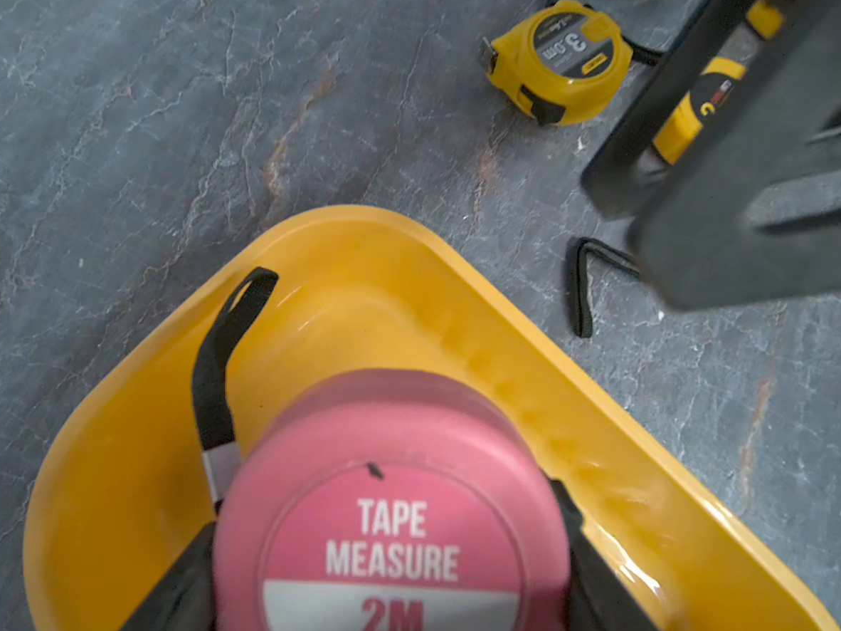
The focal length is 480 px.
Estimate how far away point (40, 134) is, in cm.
25.0
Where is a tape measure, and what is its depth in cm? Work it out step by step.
Position in the image: (555, 64)
Edges: (534, 15), (590, 118)
Size in the image = sqrt((590 - 534)^2 + (118 - 15)^2) = 117 px
Physical size: about 5.8 cm
Depth = focal length * physical size / size in the image = 480 * 5.8 / 117 = 23.8 cm
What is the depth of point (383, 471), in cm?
7.3
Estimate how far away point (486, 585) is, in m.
0.073
